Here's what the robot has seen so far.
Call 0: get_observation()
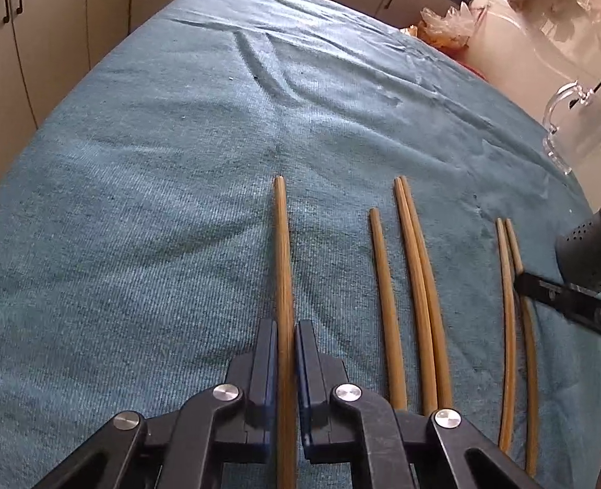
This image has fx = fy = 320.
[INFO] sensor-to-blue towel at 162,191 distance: 0.141m
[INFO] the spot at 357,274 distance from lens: 0.157m
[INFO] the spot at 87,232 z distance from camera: 0.118m
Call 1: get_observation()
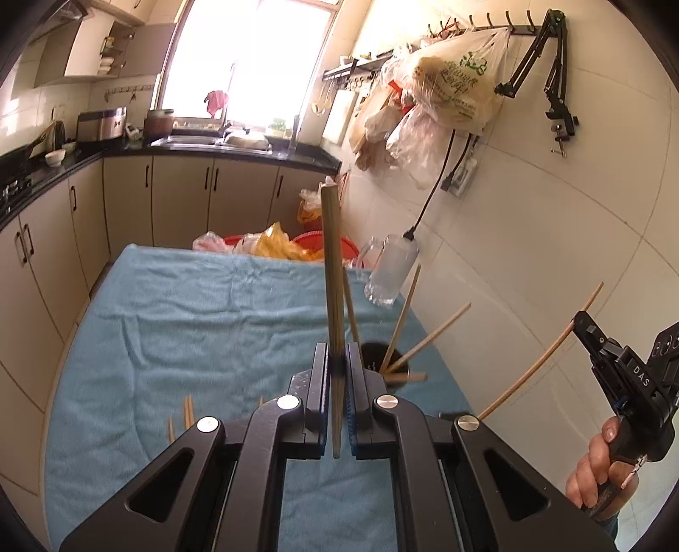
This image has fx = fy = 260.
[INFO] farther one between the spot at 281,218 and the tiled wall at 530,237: the spot at 281,218
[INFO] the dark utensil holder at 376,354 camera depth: 0.353m
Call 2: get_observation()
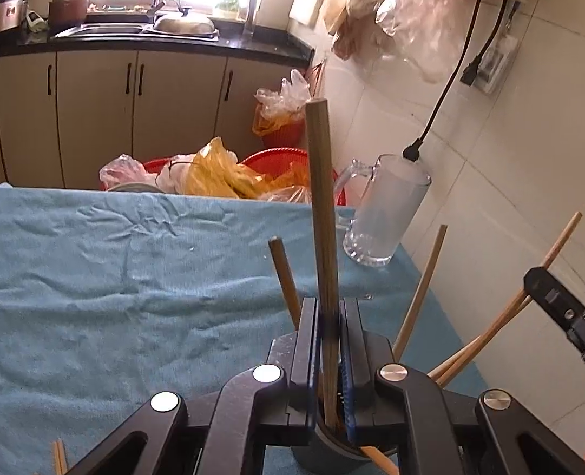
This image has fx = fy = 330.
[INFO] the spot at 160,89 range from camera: 1.176m
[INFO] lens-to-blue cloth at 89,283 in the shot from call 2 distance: 0.334m
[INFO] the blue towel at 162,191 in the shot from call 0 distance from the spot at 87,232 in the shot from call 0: 0.041m
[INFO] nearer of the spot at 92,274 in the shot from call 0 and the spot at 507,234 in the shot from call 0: the spot at 92,274 in the shot from call 0
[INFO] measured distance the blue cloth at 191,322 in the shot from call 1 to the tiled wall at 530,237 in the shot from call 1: 0.684m
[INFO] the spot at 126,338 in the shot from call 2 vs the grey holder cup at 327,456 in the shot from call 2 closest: the grey holder cup at 327,456 in the shot from call 2
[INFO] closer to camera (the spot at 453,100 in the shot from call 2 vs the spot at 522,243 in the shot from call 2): the spot at 522,243 in the shot from call 2
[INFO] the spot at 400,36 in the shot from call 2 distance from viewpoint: 0.517m
